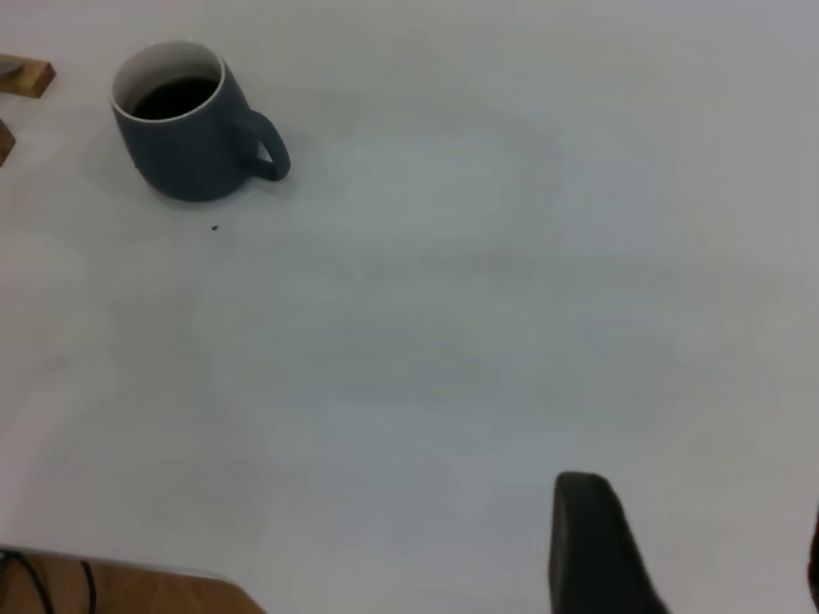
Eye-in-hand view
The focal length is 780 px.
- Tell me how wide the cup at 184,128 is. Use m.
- 0.08 m.
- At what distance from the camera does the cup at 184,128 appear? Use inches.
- 18 in.
